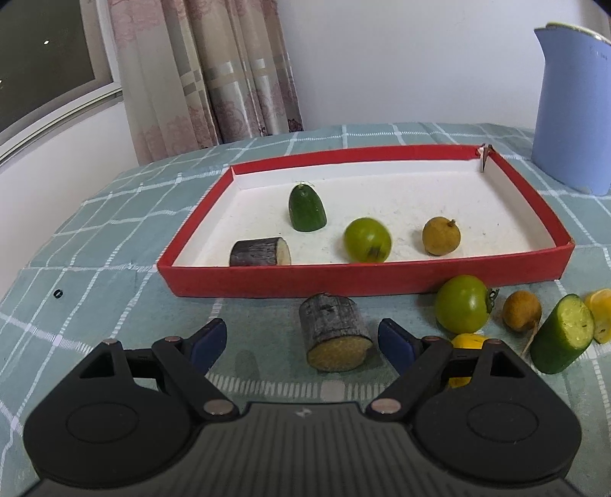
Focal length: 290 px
Q: To increase the gap between the small brown fruit at (440, 233) and the cut grey cylinder at (336, 335) by moving only the small brown fruit at (440, 233), do I sweep it right or left in the image?
A: right
Q: Does nudging the small brown fruit at (440, 233) on its left side, as the camera sees it, move it farther or closer, relative to the cut grey cylinder at (336, 335)?
A: farther
